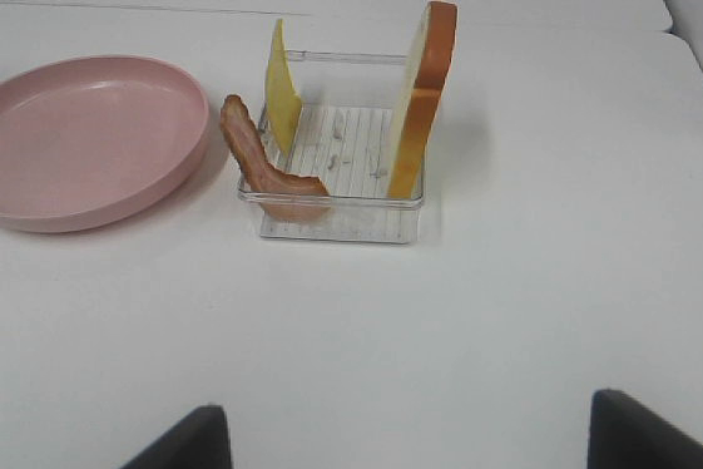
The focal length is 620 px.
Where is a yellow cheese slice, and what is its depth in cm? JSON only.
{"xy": [282, 100], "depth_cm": 53.2}
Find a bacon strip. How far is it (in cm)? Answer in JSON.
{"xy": [241, 134], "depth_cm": 43.9}
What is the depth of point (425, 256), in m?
0.469
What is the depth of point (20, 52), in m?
0.629
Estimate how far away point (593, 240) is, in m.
0.482
